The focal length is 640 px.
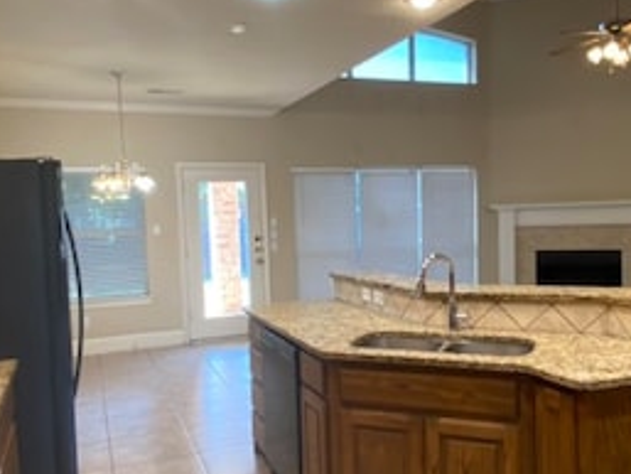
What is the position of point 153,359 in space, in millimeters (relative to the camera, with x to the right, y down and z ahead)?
(-1556, 1212, 6291)

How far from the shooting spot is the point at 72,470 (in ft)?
9.05

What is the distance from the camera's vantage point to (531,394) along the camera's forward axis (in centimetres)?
210

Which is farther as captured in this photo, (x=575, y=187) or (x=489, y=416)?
(x=575, y=187)

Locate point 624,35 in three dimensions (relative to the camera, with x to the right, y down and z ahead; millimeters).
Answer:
(2198, -1410, 4502)

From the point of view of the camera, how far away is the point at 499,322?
274cm

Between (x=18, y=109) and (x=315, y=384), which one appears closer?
(x=315, y=384)

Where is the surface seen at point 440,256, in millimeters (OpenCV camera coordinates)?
(525, 89, 2639)

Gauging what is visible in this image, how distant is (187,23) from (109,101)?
288cm

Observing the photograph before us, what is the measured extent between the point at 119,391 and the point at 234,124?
10.6ft

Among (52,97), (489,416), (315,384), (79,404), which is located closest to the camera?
(489,416)

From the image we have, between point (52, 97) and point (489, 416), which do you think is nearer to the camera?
point (489, 416)

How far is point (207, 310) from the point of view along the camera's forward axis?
713 centimetres

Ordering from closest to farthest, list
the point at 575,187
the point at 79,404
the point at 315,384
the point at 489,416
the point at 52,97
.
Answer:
the point at 489,416
the point at 315,384
the point at 79,404
the point at 52,97
the point at 575,187

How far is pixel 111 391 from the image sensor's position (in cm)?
524

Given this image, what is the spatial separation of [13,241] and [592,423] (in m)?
2.25

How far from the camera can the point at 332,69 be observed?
204 inches

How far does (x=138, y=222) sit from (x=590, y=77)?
547 centimetres

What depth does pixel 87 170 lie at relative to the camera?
6565mm

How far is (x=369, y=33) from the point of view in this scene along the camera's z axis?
4.14 m

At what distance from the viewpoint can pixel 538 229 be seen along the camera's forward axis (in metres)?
7.84

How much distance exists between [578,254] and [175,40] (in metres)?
5.53

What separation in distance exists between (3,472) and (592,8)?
7824 millimetres
